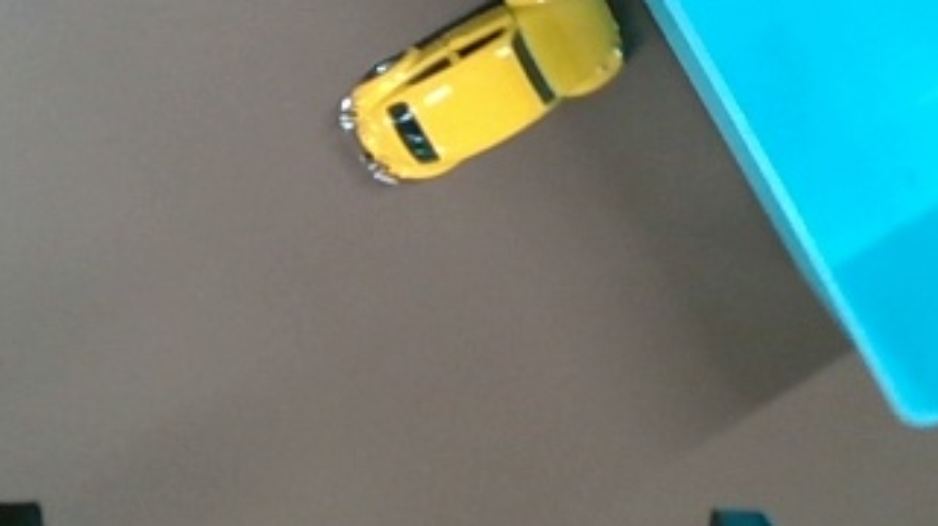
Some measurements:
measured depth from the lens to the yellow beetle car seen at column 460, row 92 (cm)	40.6
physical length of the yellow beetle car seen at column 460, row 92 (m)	0.107
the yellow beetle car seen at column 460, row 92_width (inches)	1.9
